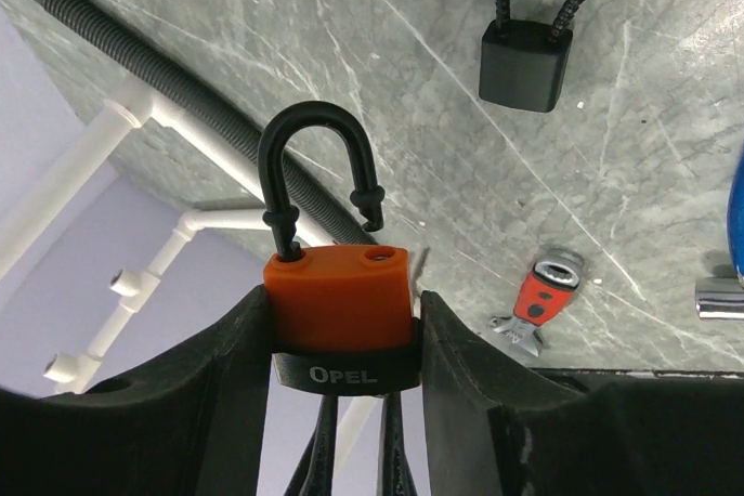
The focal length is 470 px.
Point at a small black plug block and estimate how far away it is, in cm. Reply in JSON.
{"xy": [524, 60], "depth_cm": 18.4}
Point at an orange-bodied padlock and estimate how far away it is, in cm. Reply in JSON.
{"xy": [336, 285], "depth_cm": 12.8}
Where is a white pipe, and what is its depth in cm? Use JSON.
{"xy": [122, 116], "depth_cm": 37.9}
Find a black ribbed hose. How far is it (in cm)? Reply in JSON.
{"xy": [75, 11], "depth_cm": 34.4}
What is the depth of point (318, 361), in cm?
13.6
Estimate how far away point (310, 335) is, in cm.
13.5
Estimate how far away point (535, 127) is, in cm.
24.0
